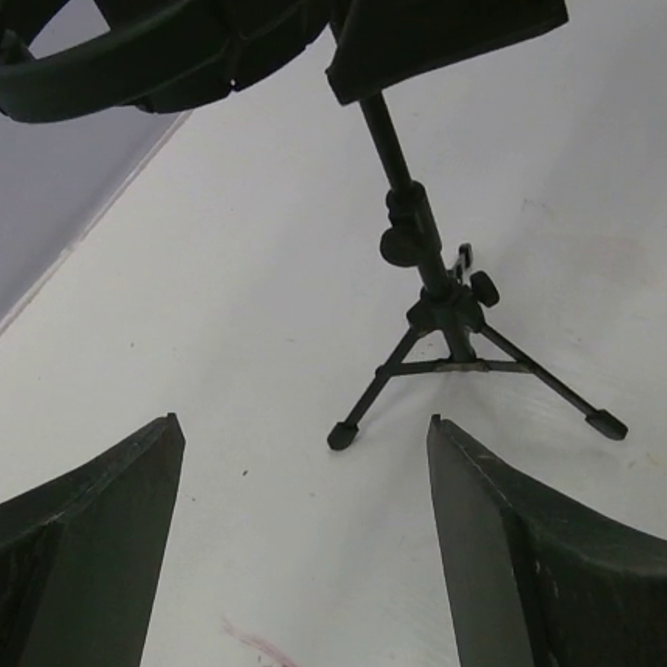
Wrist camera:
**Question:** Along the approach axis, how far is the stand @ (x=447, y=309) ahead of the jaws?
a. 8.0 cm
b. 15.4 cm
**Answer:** b.

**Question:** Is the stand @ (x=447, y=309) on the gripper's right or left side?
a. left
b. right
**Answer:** b.

